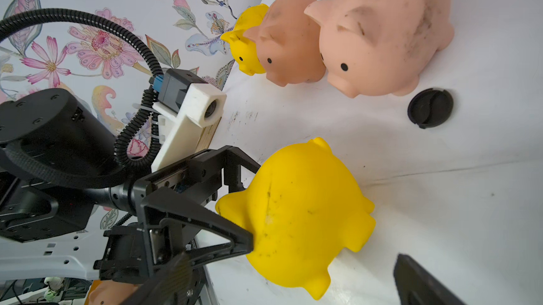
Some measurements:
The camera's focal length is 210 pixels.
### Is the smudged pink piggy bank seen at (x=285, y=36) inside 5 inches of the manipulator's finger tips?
No.

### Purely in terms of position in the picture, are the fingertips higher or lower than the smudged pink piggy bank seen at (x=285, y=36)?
Lower.

